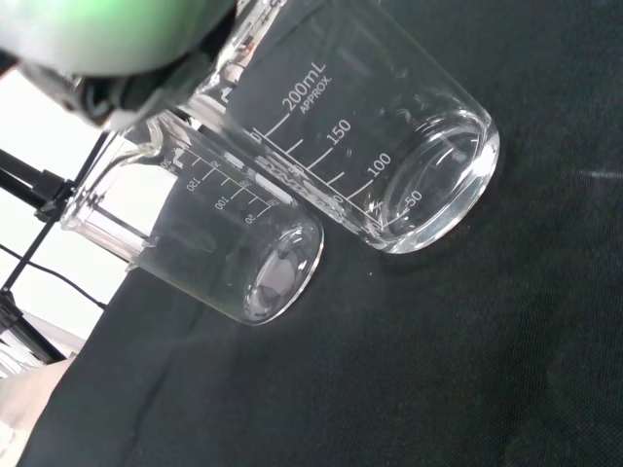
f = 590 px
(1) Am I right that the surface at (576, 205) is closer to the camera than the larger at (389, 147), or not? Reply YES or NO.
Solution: YES
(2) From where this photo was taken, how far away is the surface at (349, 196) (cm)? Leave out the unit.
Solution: 19.5
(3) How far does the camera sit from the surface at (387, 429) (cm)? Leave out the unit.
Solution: 17.2
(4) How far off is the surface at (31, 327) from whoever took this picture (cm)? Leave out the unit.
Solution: 69.2
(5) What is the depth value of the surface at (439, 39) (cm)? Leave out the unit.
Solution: 29.2
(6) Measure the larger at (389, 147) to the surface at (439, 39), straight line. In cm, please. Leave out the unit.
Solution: 12.9
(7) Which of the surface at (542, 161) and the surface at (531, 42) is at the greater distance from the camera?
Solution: surface at (531, 42)
